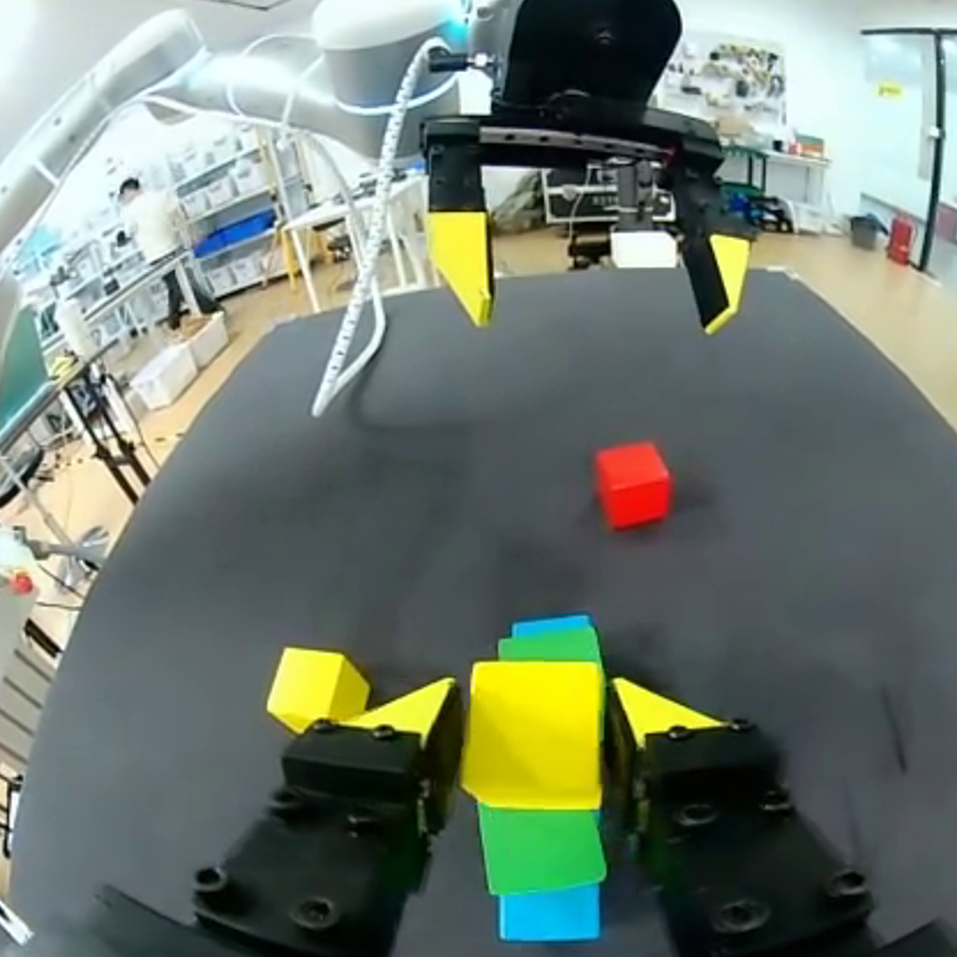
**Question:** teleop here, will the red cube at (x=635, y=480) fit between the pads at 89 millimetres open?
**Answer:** yes

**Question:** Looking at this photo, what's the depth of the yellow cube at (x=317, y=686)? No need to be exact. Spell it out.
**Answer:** one hundred sixty-seven millimetres

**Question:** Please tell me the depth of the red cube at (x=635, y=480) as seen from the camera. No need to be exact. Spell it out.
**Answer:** two hundred thirty-six millimetres

